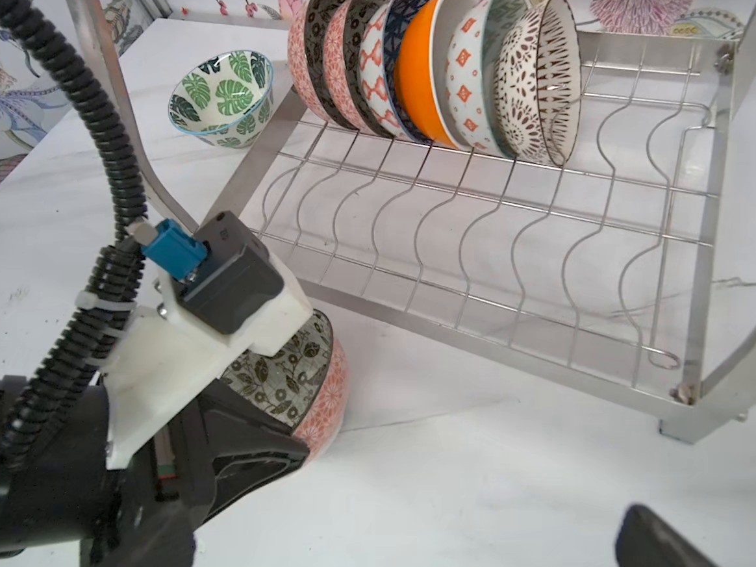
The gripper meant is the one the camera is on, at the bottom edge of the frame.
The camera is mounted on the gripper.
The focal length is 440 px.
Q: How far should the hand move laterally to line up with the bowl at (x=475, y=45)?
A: My estimate is 4.8 centimeters to the right.
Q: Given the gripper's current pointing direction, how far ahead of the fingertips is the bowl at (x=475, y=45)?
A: Still 27.4 centimeters.
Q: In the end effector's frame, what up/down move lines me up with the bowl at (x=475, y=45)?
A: Move 9.2 centimeters up.
